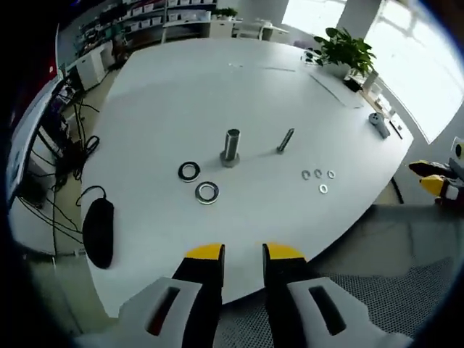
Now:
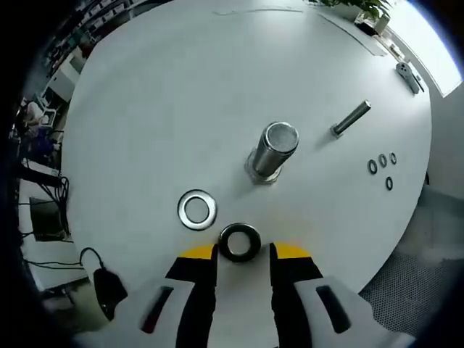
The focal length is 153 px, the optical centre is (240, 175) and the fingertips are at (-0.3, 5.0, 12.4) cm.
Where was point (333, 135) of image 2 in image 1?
[277, 151]
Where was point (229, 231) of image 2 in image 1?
[203, 183]
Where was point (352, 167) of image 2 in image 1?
[288, 172]
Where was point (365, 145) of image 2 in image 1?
[303, 161]
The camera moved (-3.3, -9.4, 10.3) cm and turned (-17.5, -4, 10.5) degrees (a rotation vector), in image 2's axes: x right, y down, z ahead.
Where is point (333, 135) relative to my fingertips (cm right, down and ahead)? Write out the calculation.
Match in image 1: (277, 151)
Lens distortion: too large to triangulate
Depth by eye ≈ 14.6 cm
Right of the camera ≈ 10.4 cm
Down from the camera ≈ -4.5 cm
From the fingertips = (right, down, depth) - fingertips = (10.4, -4.5, 14.6) - (-0.3, 5.0, 12.4) = (10.7, -9.5, 2.2) cm
Would closing now pinch that exact spot? no
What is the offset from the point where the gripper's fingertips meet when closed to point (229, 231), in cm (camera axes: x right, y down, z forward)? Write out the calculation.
Match in image 1: (203, 183)
Lens distortion: small
With the camera's turn undone = (203, 183) rotated by (17.5, 4, -10.5) degrees = (211, 142)
Disparity in y = 142 - 231 = -89 px
Pixels from centre = 142 - 175 = -33 px
Depth = (focal length × move down - pixels from centre × move ahead) / disparity = (153 × (-9.4) - (-33) × 10.3) / (-89) = (-1438.2 - (-339.9)) / (-89) = -1098.3 / (-89) = 12.3 cm
Right of the camera ≈ -1.0 cm
Down from the camera ≈ 4.8 cm
From the fingertips = (right, down, depth) - fingertips = (-1.0, 4.8, 12.3) - (-0.3, 5.0, 12.4) = (-0.7, -0.2, -0.1) cm
Would closing now pinch that exact spot? yes
